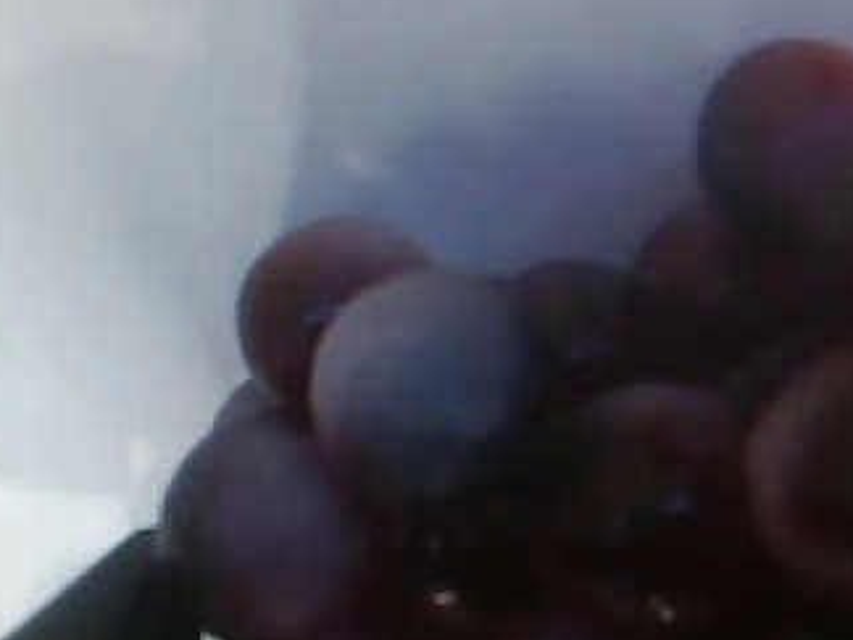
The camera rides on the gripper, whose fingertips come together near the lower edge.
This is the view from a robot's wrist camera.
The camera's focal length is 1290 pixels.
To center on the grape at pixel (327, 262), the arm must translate left.
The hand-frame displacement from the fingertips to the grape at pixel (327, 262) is 20 mm left, 33 mm up and 6 mm forward.
